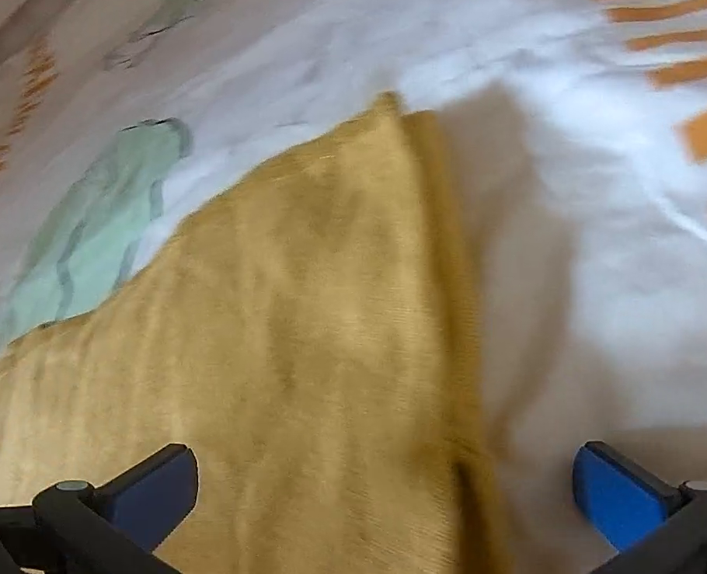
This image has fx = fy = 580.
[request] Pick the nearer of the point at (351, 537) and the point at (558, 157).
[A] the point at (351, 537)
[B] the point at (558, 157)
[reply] A
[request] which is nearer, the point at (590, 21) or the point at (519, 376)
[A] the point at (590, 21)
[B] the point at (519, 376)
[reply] B
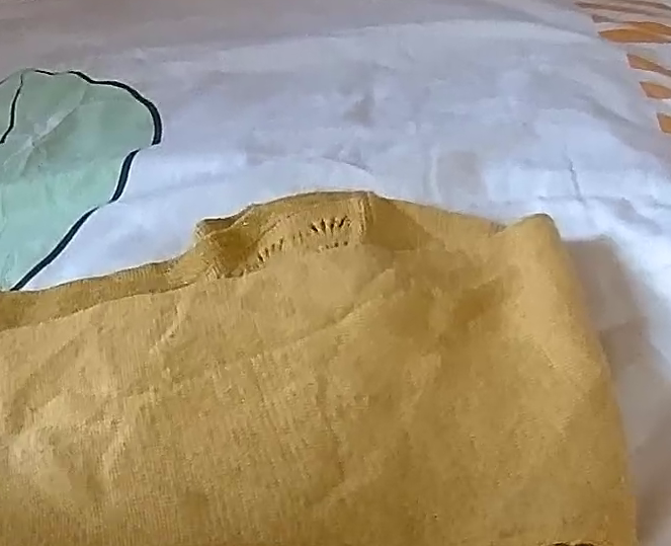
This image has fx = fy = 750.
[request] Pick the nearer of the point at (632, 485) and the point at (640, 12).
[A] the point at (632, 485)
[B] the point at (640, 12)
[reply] A
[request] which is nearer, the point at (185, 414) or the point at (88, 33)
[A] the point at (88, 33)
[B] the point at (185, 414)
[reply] B
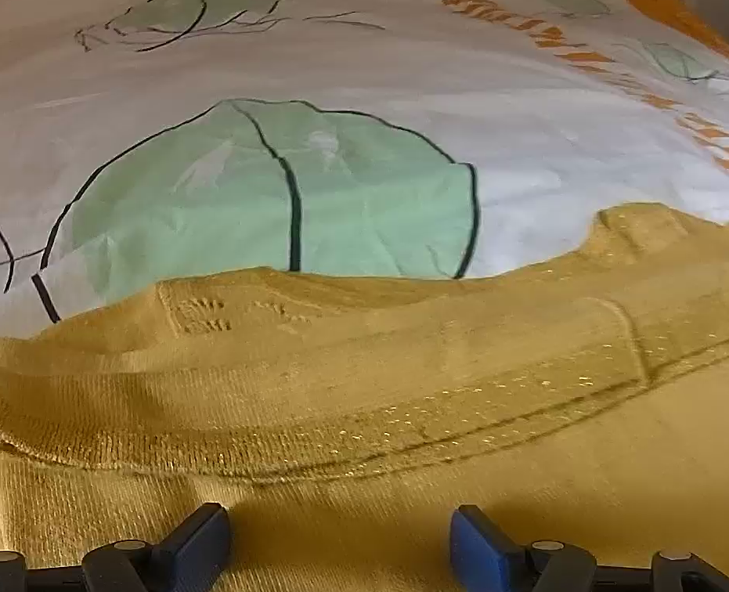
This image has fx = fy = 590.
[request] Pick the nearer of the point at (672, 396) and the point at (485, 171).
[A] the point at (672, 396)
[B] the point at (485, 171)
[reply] A
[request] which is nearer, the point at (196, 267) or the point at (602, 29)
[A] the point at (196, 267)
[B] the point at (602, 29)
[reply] A
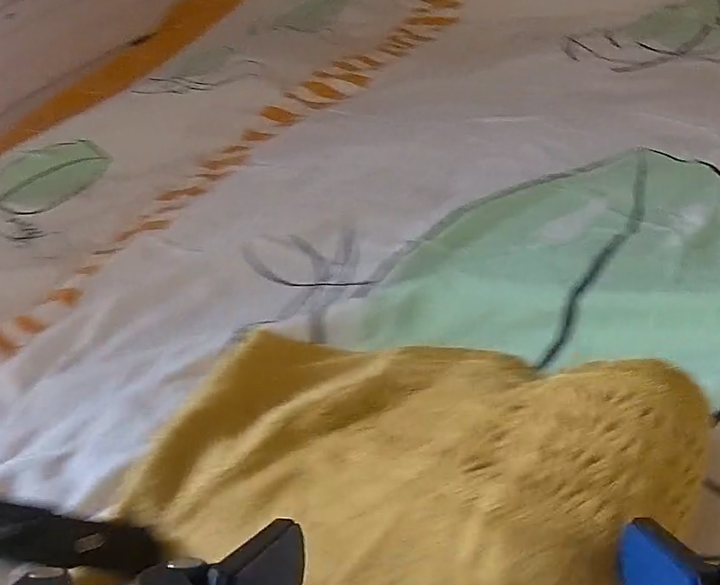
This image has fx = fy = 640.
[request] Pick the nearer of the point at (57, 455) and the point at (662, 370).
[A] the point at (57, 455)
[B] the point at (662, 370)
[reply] B
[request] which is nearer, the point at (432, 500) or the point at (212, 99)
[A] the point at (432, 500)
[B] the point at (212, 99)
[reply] A
